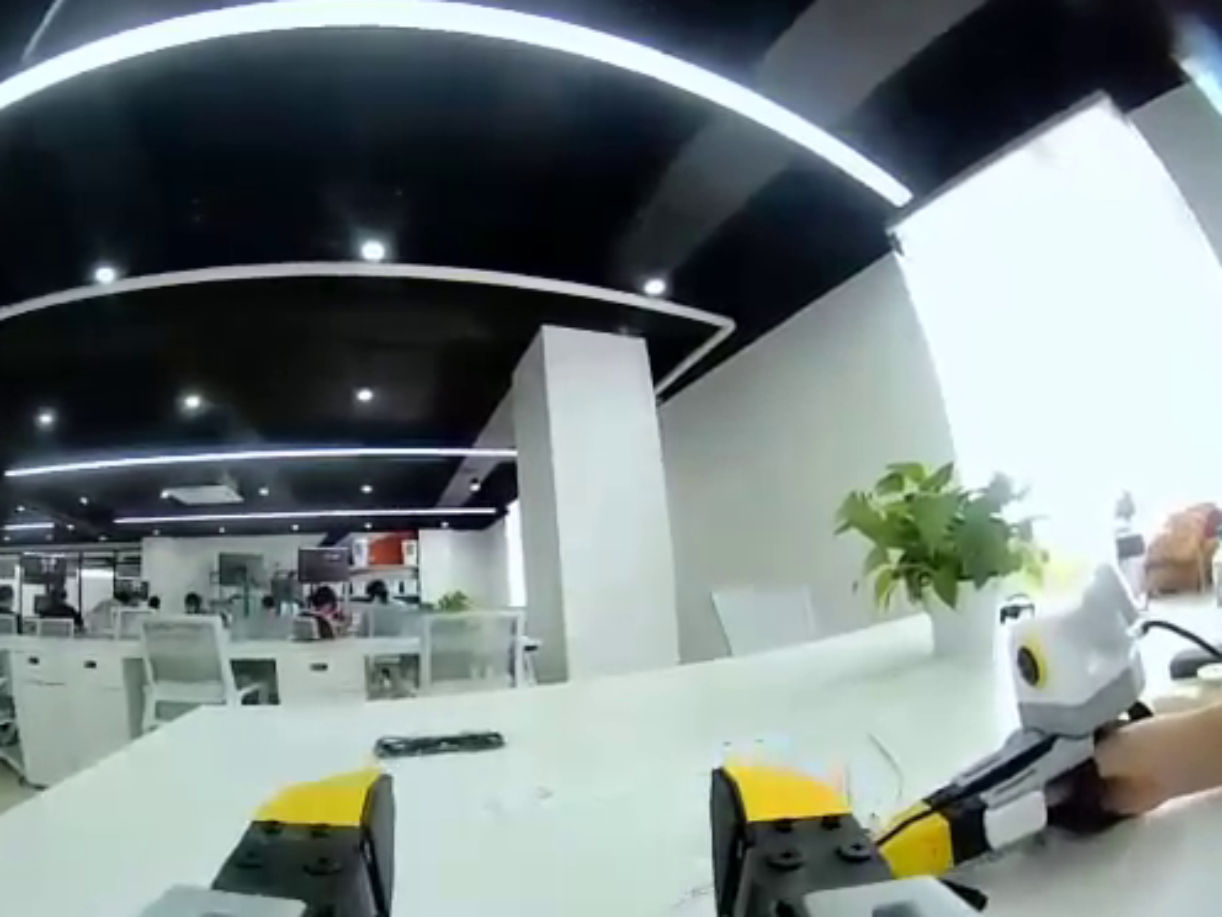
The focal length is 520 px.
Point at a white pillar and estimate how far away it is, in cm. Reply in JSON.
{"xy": [585, 420], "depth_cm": 305.9}
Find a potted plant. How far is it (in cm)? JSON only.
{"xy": [942, 536], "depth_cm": 64.9}
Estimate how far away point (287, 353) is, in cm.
315.0
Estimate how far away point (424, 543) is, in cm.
507.4
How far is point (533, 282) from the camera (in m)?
2.734
